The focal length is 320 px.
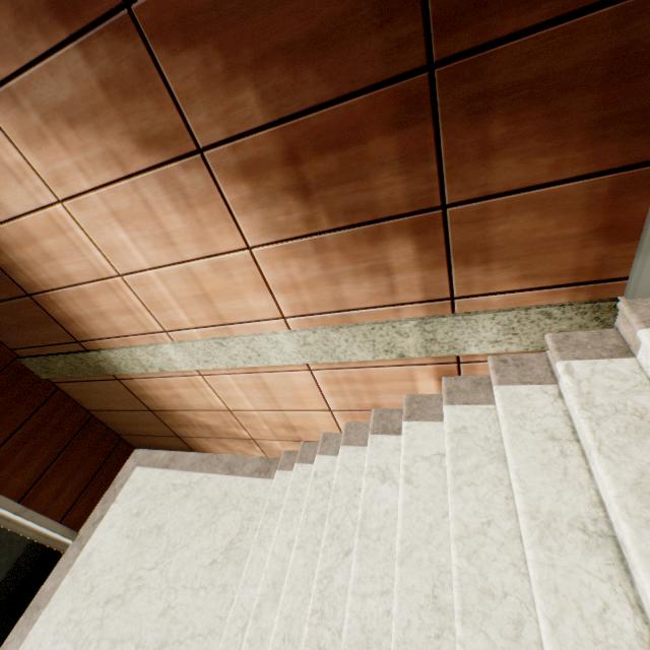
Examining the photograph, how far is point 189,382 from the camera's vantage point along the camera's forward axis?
9.34 ft

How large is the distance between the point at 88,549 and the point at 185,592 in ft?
4.52

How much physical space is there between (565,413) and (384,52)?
169 cm

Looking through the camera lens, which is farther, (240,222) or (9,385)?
(9,385)

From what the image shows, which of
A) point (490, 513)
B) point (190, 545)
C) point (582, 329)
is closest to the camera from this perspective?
point (490, 513)

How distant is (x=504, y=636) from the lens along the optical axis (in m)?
1.18

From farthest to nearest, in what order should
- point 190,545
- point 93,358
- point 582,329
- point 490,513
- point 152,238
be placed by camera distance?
point 190,545 → point 93,358 → point 152,238 → point 582,329 → point 490,513

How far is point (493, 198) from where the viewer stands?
1.35m

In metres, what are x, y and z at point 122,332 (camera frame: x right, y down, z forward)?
(-1.60, 0.06, 2.56)

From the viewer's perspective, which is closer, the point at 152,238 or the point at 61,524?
the point at 152,238

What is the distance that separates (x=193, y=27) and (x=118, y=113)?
0.53 m

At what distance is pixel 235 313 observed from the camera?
214 cm

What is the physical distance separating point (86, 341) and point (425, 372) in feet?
9.06

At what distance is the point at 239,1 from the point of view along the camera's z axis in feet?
3.64

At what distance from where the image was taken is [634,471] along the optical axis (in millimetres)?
1139

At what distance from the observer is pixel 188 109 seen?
137cm

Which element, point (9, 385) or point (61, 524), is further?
point (61, 524)

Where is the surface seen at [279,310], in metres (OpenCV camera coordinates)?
(-0.28, -0.09, 2.03)

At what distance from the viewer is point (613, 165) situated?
1.19 meters

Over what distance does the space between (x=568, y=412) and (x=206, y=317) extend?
2127mm

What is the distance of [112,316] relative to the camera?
8.04ft

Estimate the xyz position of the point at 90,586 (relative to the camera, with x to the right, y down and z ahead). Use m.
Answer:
(-2.20, 2.46, 3.05)

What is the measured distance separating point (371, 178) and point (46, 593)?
467 centimetres
